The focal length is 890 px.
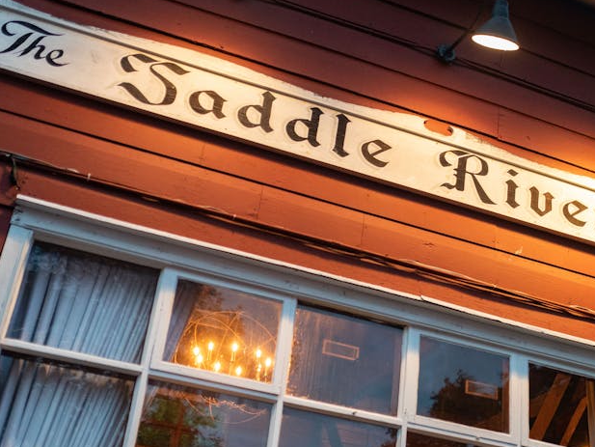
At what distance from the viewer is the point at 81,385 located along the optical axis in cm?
382

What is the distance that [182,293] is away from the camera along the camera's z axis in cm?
408

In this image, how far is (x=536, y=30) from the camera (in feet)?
17.5

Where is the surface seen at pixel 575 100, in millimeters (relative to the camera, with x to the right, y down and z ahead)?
(1664, -734, 5260)

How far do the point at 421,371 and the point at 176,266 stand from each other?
1289 mm

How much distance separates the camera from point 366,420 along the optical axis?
4.11 metres

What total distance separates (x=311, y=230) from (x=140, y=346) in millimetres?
999

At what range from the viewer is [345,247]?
438cm

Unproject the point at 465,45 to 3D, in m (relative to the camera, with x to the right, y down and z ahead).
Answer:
(0.97, -1.02, 5.10)

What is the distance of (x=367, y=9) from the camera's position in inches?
196

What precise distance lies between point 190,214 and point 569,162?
2272 mm

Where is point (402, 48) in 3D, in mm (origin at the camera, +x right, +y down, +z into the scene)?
(591, -981, 4976)

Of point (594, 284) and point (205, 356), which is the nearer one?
point (205, 356)

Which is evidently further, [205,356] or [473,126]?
[473,126]

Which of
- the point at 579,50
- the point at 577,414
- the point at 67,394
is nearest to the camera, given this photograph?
the point at 67,394

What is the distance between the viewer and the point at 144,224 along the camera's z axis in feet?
13.4

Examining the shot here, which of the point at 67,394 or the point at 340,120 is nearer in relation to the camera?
the point at 67,394

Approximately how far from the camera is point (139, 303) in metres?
4.03

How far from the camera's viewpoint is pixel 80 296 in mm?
3970

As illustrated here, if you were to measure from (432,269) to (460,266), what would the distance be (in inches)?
7.3

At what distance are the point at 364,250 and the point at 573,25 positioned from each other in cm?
217

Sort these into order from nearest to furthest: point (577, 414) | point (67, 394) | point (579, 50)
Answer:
point (67, 394)
point (577, 414)
point (579, 50)

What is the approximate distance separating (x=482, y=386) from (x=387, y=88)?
166 cm
